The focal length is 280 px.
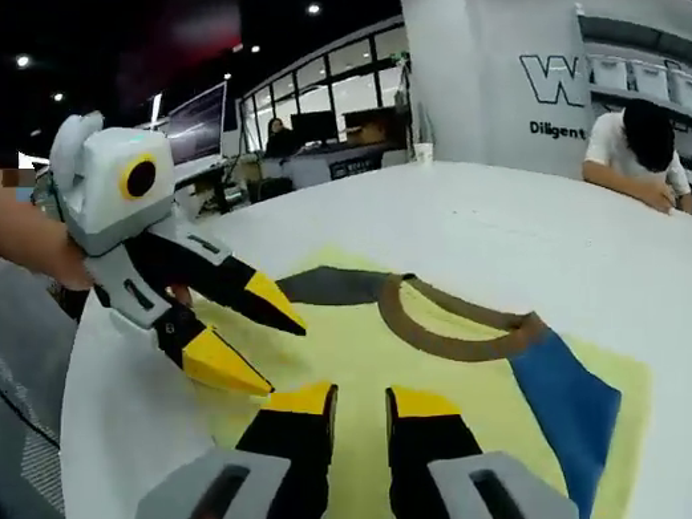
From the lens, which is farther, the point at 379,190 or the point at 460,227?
the point at 379,190

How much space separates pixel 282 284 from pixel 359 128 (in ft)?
8.001

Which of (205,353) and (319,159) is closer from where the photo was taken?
(205,353)

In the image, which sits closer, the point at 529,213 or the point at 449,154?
the point at 529,213

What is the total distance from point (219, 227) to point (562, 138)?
8.295 feet

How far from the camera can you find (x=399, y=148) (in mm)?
2486

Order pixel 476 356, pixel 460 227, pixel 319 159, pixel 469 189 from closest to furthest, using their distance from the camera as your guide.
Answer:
pixel 476 356 → pixel 460 227 → pixel 469 189 → pixel 319 159

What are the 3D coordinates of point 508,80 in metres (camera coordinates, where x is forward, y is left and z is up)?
(1.742, -1.388, 1.539)

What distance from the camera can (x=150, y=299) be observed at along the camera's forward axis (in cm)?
12.8

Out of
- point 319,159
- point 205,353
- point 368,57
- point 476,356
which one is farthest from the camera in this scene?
point 368,57

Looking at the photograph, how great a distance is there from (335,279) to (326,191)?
47.2cm

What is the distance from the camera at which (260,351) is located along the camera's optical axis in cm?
20.5

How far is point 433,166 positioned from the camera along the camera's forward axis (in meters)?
0.934

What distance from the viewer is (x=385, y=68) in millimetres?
3113

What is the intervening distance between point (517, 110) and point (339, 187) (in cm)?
213.2

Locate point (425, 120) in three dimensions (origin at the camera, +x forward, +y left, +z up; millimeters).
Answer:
(2271, -728, 1278)

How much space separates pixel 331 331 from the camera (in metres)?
0.221

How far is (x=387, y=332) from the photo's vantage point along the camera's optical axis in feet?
0.690

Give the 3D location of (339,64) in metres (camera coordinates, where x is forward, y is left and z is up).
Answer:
(3.555, 0.111, 3.002)

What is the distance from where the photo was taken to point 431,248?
337 millimetres

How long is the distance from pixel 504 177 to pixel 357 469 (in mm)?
828

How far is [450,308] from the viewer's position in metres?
0.224

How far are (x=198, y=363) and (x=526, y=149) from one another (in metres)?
2.630
